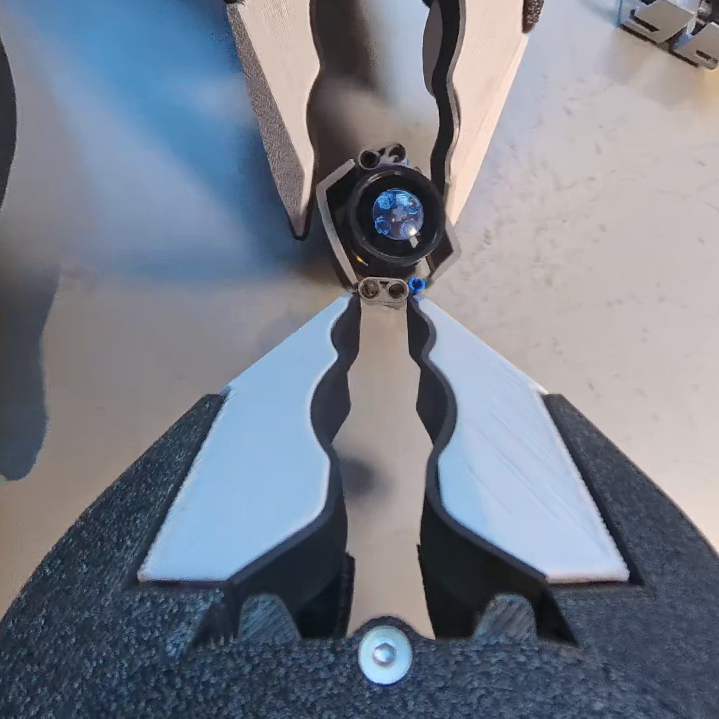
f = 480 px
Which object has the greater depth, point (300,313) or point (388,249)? point (300,313)
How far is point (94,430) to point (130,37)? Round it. about 15 centimeters
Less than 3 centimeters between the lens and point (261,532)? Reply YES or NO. NO
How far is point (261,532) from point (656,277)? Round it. about 21 centimeters
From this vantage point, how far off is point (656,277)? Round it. about 20 centimeters
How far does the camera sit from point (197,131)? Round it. about 18 centimeters
